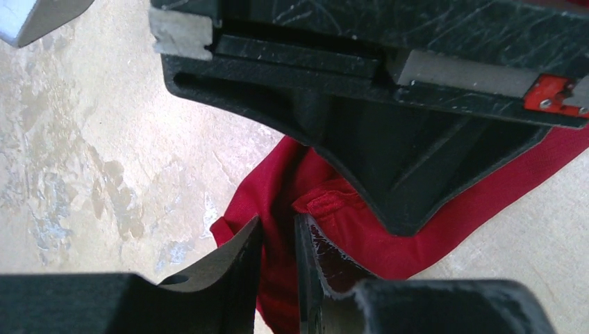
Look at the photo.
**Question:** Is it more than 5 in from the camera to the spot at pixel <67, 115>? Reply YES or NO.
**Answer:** YES.

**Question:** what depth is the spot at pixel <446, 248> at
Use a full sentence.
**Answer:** The spot at pixel <446, 248> sits 5.5 in from the camera.

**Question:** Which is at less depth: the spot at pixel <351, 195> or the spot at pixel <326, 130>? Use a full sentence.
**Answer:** In the depth comparison of the spot at pixel <351, 195> and the spot at pixel <326, 130>, the closer one is the spot at pixel <326, 130>.

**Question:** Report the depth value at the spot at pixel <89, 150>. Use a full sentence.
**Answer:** The camera is separated from the spot at pixel <89, 150> by 8.3 in.

